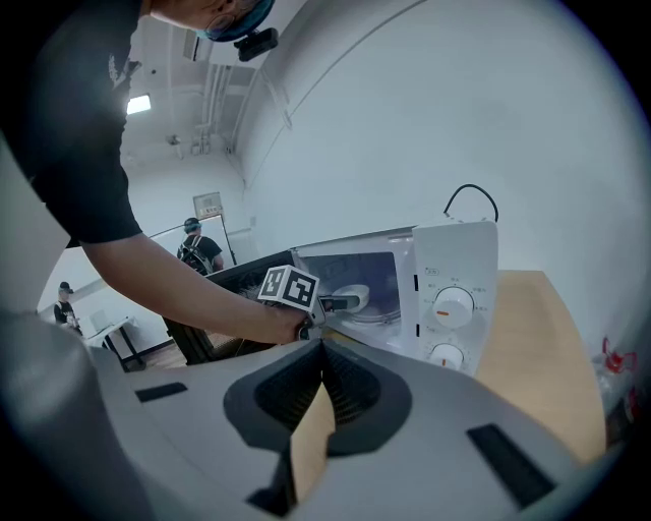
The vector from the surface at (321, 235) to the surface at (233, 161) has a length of 94.5 inches.
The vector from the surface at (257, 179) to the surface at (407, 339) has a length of 88.6 inches.
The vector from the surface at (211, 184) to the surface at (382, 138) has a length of 103.5 inches.
